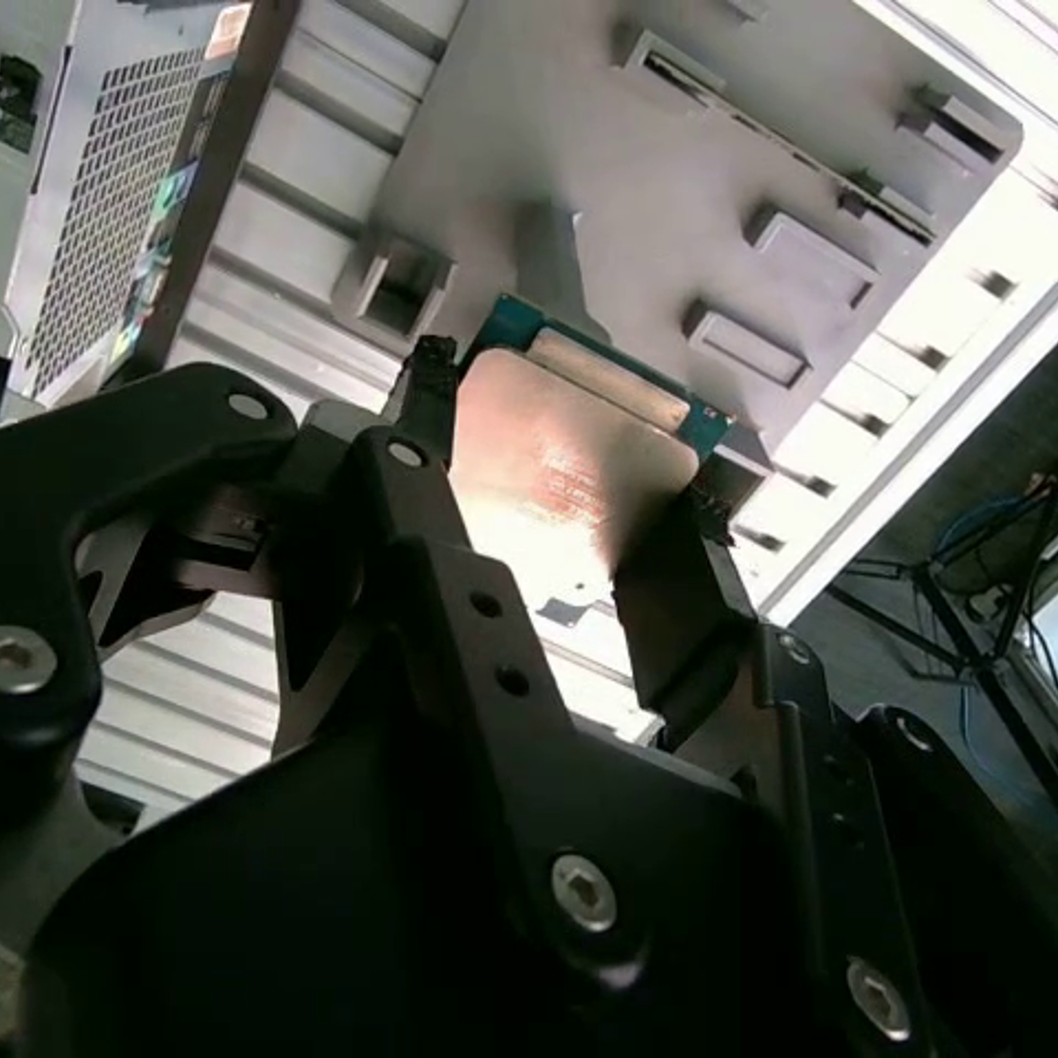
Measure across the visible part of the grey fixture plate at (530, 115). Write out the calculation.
Actual size ≈ 21.8 cm
Edge pixels: (431, 91), (921, 266)
Size in the image = √((921 - 431)² + (266 - 91)²) = 520 px
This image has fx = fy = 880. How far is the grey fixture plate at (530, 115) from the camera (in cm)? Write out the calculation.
Depth = focal length × actual size / size in the image = 880 × 21.8 / 520 = 36.9 cm
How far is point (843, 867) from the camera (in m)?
0.08
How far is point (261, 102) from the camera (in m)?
0.34
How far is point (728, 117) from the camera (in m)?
0.34
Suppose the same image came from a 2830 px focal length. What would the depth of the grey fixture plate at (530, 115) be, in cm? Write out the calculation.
Depth = focal length × actual size / size in the image = 2830 × 21.8 / 520 = 118.6 cm
